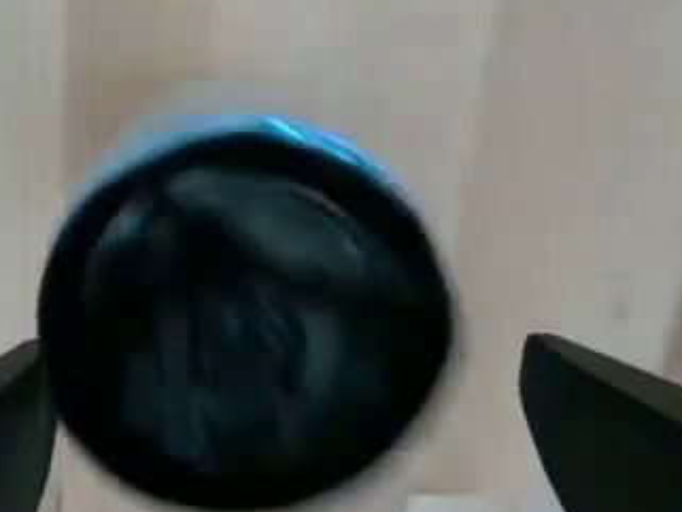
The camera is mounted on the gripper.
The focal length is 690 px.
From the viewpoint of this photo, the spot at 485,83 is 24.3 cm away.
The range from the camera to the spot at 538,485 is 29.3 cm.
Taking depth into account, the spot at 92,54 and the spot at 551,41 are 15.1 cm apart.
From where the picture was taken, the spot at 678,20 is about 25.2 cm away.
